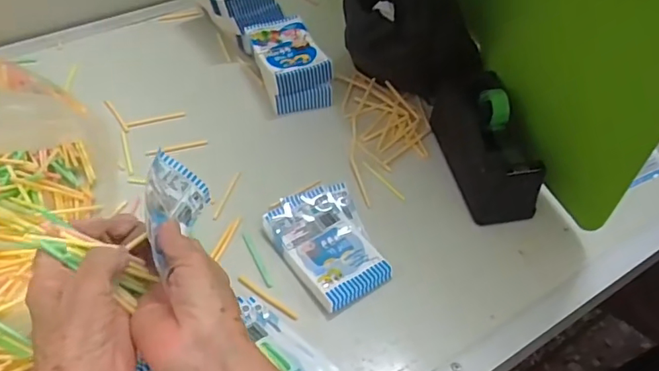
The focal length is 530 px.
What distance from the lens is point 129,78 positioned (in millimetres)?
639

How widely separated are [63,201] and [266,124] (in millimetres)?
218

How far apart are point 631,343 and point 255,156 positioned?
0.959 m

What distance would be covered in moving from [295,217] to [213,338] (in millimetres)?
197

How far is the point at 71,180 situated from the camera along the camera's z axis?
509mm

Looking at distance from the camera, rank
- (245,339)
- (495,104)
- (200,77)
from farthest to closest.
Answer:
(200,77) → (495,104) → (245,339)

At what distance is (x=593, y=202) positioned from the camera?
46.1cm

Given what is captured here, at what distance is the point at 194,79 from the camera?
0.650 meters

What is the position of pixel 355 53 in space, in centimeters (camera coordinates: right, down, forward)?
(2.9, -14.4, 57.9)

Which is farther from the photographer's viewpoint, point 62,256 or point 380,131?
point 380,131

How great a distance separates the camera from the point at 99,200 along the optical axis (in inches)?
19.88

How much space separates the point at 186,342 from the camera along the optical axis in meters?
0.305

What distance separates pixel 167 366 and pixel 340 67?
0.438 metres

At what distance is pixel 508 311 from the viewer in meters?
0.441

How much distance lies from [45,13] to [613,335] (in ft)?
3.994

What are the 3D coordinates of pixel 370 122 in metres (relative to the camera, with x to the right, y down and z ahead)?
(0.046, -0.070, 0.587)

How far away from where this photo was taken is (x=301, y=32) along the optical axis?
2.036 ft

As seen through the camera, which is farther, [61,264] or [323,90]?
[323,90]

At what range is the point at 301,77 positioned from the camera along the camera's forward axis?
57.9 cm

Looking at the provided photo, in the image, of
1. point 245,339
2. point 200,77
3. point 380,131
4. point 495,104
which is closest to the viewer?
point 245,339

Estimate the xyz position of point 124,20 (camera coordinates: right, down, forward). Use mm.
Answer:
(-277, -224, 721)

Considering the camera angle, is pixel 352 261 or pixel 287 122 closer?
pixel 352 261

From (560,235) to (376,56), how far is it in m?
0.258
